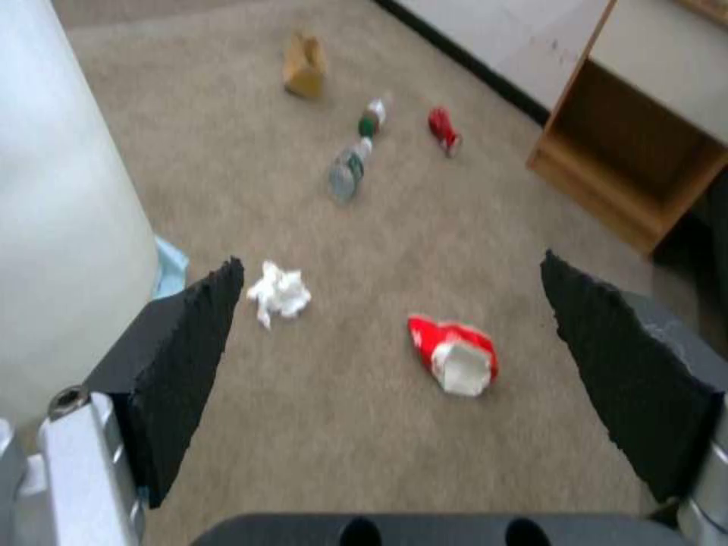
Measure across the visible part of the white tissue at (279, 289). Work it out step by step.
Physical size ≈ 7.7 cm
Edge pixels: (257, 300), (301, 279)
Apparent size = √((301 − 257)² + (300 − 279)²) = 49 px
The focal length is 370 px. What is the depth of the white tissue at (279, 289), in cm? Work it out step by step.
Depth = focal length × physical size / apparent size = 370 × 7.7 / 49 = 58.1 cm
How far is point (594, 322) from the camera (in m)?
0.10
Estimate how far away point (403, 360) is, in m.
0.63
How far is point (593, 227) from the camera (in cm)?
107.8
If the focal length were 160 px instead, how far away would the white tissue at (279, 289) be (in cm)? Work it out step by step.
Depth = focal length × physical size / apparent size = 160 × 7.7 / 49 = 25.1 cm
